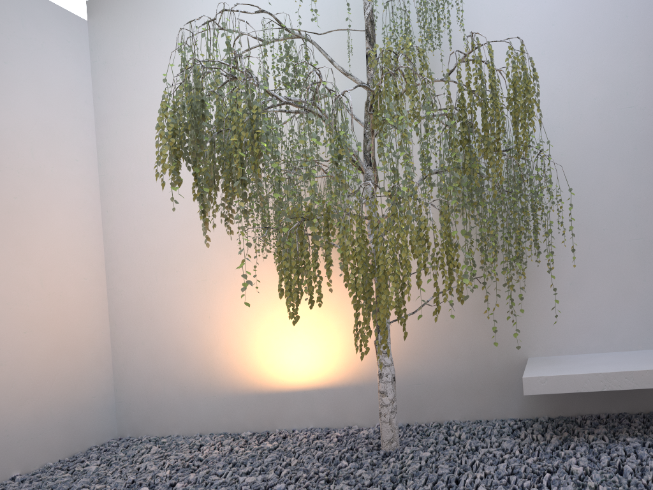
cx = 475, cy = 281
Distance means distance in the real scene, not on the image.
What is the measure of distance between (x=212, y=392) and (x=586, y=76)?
350 cm

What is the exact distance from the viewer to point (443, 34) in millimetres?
3733

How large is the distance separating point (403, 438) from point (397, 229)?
1.77 m

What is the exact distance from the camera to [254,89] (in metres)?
2.33

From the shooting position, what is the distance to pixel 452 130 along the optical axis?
2.37m

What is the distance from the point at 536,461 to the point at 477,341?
3.59 ft

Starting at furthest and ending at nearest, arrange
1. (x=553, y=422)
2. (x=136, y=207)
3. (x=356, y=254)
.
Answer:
(x=136, y=207), (x=553, y=422), (x=356, y=254)

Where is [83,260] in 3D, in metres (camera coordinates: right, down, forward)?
(-2.91, -0.15, 3.95)

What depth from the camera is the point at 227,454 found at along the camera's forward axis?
344cm

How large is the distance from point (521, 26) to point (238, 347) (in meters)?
3.03

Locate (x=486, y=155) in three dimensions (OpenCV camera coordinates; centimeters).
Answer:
(3, -61, 260)

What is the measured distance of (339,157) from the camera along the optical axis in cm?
246

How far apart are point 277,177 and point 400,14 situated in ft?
5.96

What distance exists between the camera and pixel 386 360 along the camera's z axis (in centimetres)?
323

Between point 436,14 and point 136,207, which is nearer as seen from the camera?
point 436,14

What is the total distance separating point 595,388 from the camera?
116 inches

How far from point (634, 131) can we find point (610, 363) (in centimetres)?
155

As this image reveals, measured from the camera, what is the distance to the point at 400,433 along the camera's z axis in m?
3.60

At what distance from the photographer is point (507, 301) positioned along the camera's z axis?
3696 mm

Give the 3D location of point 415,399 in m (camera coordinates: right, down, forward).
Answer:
(-0.42, 0.83, 3.80)

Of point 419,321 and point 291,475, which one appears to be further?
point 419,321

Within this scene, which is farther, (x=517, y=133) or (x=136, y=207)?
(x=136, y=207)

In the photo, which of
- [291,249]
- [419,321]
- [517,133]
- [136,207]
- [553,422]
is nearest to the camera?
[291,249]
